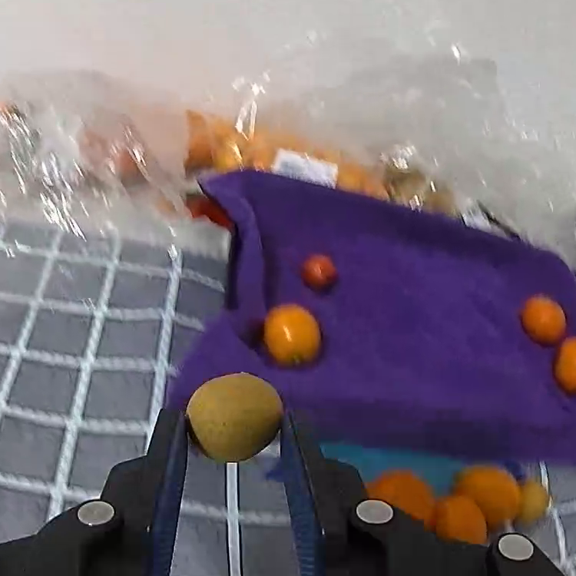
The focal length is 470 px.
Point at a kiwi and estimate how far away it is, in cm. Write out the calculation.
Location: (234, 417)
Opposite edges: (225, 375), (247, 459)
Apparent size = sqrt((247 - 225)**2 + (459 - 375)**2) = 87 px
Actual size ~ 2.2 cm
Distance = focal length * actual size / apparent size = 470 * 2.2 / 87 = 11.9 cm
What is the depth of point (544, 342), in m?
0.330
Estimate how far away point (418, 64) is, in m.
0.412
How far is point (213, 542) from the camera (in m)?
0.197
